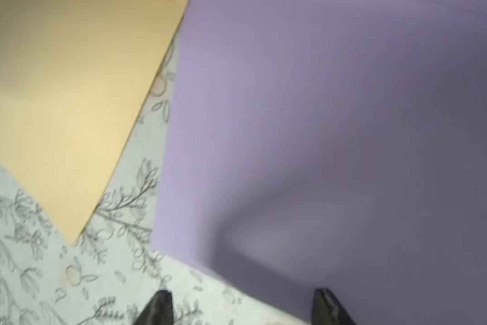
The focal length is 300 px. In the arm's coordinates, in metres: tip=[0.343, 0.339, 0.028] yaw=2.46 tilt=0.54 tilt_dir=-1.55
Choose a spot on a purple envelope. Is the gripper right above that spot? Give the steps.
Purple envelope: at (423, 96)
Going straight down, the gripper lands at: (256, 286)
Error right in the image ≈ 0.048 m
Error up in the image ≈ 0.061 m
Image right, in the arm's axes = (cos(yaw), sin(yaw)) = (cos(2.46), sin(2.46)) = (-0.777, 0.630)
Image up, in the arm's axes = (-sin(yaw), cos(yaw)) = (-0.630, -0.777)
Move = error right · image right + error up · image up = 0.048 · (-0.777, 0.630) + 0.061 · (-0.630, -0.777) = (-0.076, -0.017) m
New position = tip + move = (0.343, 0.339) + (-0.076, -0.017) = (0.267, 0.322) m
Distance to move = √((-0.076)² + (-0.017)²) = 0.078 m
Lined up (within 0.02 m)? 0.078 ≥ 0.02, so no
